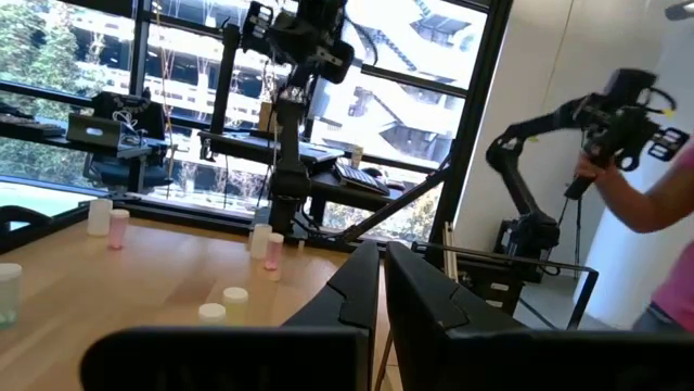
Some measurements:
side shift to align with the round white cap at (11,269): 0.36 m left
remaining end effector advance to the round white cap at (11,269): 0.21 m
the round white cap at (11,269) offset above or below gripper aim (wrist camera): 0.13 m down
